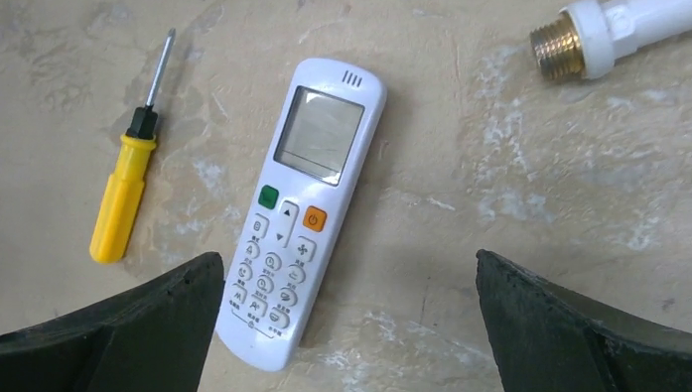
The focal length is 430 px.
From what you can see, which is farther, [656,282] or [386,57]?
[386,57]

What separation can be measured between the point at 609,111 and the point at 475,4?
0.070m

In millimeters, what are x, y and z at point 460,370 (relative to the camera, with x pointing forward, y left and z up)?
(182, -48, -74)

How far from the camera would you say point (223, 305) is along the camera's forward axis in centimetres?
20.6

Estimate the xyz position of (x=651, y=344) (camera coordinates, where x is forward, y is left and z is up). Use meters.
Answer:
(0.069, -0.050, -0.024)

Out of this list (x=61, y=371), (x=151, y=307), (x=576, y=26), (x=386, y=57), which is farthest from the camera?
(x=386, y=57)

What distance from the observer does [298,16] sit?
21.9 centimetres

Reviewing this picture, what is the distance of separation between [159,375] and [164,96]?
0.659 ft

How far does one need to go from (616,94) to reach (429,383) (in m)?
0.139

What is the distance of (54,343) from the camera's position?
67mm

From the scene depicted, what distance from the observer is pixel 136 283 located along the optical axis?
10.53 inches

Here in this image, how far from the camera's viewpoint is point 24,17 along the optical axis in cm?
32.6

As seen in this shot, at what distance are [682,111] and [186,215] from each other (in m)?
0.239

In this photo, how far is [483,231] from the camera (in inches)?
7.02

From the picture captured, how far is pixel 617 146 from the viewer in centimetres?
15.7

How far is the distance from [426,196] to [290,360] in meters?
0.108

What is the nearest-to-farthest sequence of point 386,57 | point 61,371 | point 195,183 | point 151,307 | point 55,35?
1. point 61,371
2. point 151,307
3. point 386,57
4. point 195,183
5. point 55,35

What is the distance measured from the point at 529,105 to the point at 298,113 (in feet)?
0.322

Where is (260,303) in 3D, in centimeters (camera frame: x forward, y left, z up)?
(19.9, 3.9, -4.9)

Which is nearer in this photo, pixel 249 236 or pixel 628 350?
pixel 628 350

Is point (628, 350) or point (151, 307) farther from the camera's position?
point (151, 307)

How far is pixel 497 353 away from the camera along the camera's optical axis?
0.124 metres

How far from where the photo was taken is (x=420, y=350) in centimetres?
18.9
